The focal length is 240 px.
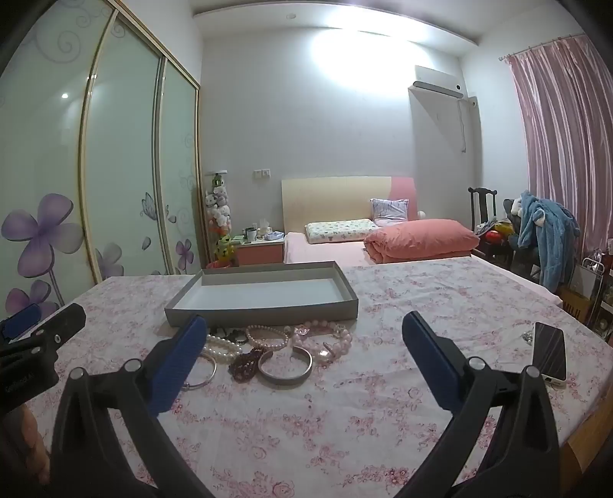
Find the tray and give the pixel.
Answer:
[264,306]

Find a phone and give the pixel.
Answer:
(550, 352)

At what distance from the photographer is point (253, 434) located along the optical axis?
6.61 inches

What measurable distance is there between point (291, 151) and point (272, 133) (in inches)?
11.49

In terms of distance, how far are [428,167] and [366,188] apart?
35.85 inches

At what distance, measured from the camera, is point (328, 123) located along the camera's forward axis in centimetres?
228.4

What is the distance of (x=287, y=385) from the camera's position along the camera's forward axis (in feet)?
0.78

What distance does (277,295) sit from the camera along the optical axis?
47.0cm

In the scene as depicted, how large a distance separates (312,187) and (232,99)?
4.518 ft

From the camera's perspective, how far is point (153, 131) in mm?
1338

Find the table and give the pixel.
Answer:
(383, 421)

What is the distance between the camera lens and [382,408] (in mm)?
190

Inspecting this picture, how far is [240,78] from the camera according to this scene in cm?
207.5

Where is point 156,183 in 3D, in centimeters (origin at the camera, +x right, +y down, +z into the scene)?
(-111.4, -49.7, 145.2)

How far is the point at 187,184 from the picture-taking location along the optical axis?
2.02 meters

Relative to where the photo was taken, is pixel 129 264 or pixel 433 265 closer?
pixel 433 265

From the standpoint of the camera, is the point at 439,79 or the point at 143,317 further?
the point at 439,79

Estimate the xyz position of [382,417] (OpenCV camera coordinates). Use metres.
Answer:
(0.076, 0.164, 0.178)

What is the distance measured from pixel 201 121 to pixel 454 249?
8.841 feet

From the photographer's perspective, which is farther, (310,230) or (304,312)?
(310,230)
